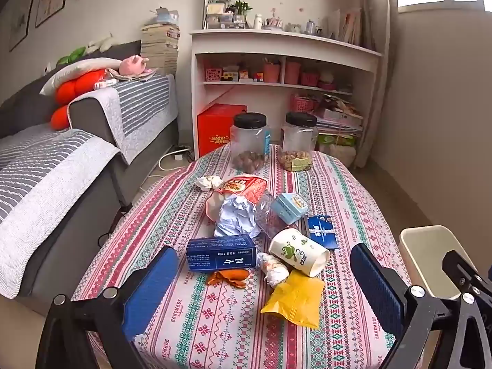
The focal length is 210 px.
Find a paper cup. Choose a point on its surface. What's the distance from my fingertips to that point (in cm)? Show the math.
Where the fingertips would meet: pixel (263, 243), depth ~ 13.1 cm
Paper cup: pixel (305, 255), depth ~ 31.7 cm
Ahead = object depth - fingertip depth = 31.7 - 13.1 = 18.6 cm
Right of the fingertips ~ 6.6 cm
Down from the fingertips ~ 6.9 cm
Total distance = sqrt(ahead**2 + right**2 + down**2) = sqrt(18.6**2 + 6.6**2 + 6.9**2) = 20.9 cm
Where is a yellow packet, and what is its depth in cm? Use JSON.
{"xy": [295, 298], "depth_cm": 26.2}
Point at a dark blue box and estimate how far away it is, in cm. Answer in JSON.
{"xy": [229, 252], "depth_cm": 31.6}
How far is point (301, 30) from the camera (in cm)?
107.0
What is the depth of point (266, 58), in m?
1.129
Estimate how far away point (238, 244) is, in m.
0.331
